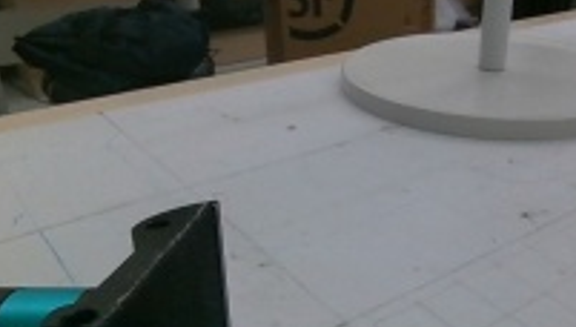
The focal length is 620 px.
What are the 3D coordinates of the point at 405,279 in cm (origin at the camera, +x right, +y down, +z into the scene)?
(4.4, 4.4, 22.8)

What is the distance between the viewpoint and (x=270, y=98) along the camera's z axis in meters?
0.427

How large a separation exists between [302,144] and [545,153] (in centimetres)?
13.4

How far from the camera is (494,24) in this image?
16.08 inches

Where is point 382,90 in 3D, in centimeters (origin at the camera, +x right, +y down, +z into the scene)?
(6.1, -4.6, 39.4)

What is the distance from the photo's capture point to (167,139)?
37.1cm

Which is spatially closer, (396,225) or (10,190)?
(396,225)

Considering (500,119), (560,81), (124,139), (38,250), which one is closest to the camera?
(38,250)

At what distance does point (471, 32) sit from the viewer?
53.4 cm

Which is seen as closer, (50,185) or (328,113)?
(50,185)

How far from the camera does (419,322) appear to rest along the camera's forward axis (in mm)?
205

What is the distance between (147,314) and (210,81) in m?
0.396

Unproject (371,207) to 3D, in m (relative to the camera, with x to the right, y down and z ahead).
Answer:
(0.038, 0.020, 0.280)

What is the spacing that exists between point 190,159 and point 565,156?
201 millimetres

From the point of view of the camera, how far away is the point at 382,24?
205.3 centimetres

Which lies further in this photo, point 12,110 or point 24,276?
point 12,110

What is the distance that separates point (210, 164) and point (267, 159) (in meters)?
0.030

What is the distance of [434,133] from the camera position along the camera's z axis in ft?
1.176

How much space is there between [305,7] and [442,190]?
1.740m

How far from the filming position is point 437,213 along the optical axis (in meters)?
0.272

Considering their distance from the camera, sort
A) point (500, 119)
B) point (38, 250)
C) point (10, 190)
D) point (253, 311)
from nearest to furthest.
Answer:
1. point (253, 311)
2. point (38, 250)
3. point (10, 190)
4. point (500, 119)

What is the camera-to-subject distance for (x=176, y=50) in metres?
1.187

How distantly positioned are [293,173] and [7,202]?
132mm
